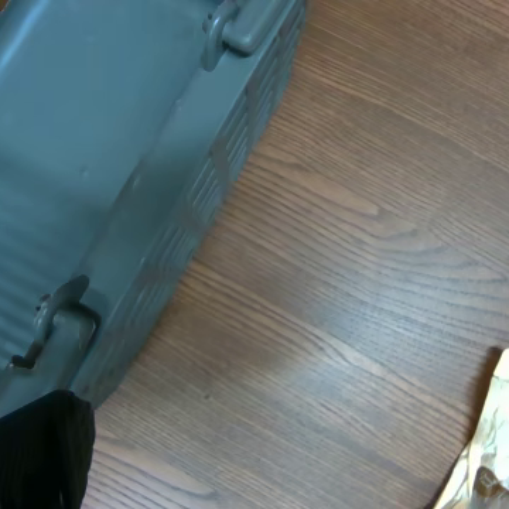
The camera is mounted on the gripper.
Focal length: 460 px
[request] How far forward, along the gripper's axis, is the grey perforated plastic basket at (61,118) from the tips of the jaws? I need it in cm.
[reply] 33.5 centimeters
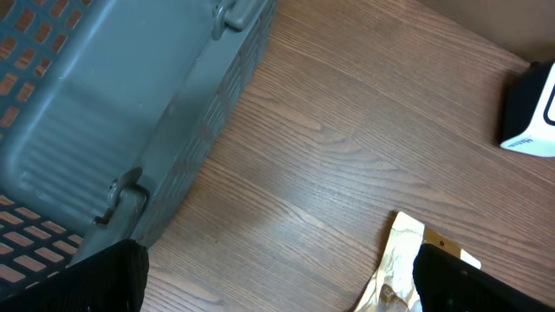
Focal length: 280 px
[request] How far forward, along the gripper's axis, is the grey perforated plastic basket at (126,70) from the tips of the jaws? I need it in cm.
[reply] 33.4 centimeters
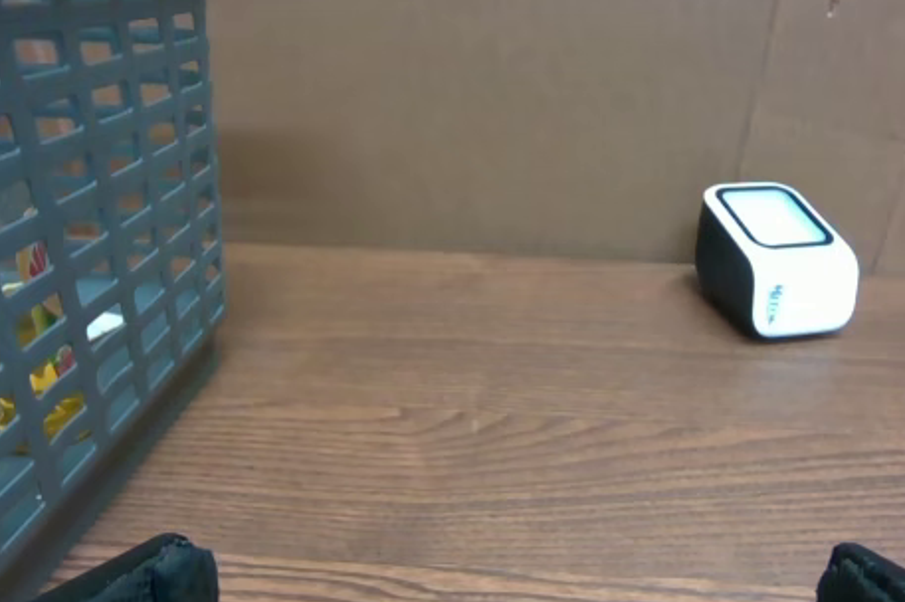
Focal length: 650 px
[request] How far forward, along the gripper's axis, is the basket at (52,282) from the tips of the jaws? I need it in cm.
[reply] 16.3 centimeters
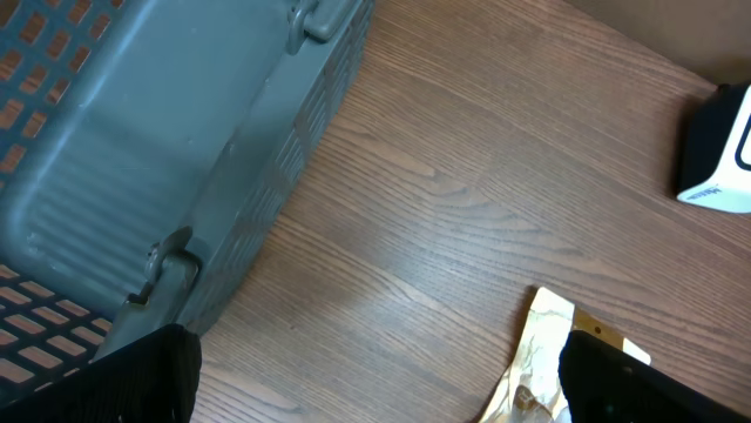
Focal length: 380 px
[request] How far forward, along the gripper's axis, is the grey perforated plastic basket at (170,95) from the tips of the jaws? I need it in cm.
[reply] 33.4 centimeters
